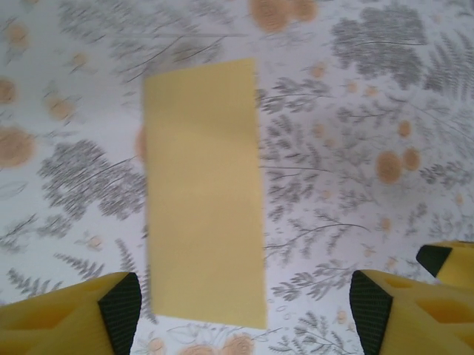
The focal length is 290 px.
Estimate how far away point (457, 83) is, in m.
0.390
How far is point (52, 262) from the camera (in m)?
0.212
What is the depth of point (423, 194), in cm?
36.1
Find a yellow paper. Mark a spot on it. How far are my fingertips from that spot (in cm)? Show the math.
Where the fingertips would meet: pixel (245, 283), depth ≈ 9.4 cm
Yellow paper: pixel (206, 233), depth ≈ 21.4 cm
Forward = object depth − fingertip depth = 21.4 − 9.4 = 12.0 cm
Right of the fingertips ≈ -2.6 cm
Down from the fingertips ≈ 0.7 cm
Total distance = √(forward² + right² + down²) = √(12.0² + (-2.6)² + 0.7²) = 12.3 cm
